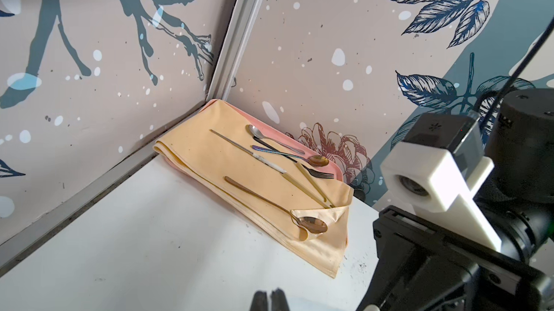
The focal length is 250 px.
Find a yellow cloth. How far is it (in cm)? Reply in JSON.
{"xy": [205, 150], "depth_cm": 49.5}
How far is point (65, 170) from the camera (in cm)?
33.6
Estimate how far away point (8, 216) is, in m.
0.285
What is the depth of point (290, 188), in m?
0.534
